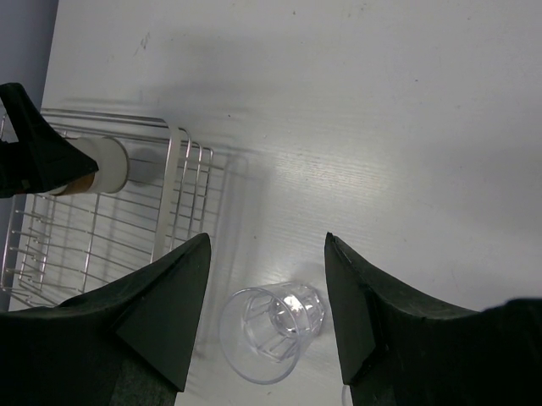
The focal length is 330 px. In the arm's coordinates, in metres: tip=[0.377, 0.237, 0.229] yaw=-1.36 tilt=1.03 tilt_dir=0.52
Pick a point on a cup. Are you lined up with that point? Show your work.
Cup: at (269, 323)
Going straight down, the gripper lands at: (370, 235)
Error right in the image ≈ -0.115 m
Error up in the image ≈ -0.102 m
Image right, in the arm's axes = (cos(yaw), sin(yaw)) = (cos(-1.36), sin(-1.36)) = (0.209, -0.978)
Image up, in the arm's axes = (-sin(yaw), cos(yaw)) = (0.978, 0.209)
Move = error right * image right + error up * image up = -0.115 * (0.209, -0.978) + (-0.102) * (0.978, 0.209) = (-0.124, 0.091) m
Goal = tip + move = (0.377, 0.237) + (-0.124, 0.091) = (0.253, 0.328) m
Distance to move = sqrt((-0.124)^2 + 0.091^2) = 0.154 m
Lined up (within 0.02 m)? 0.154 >= 0.02, so no
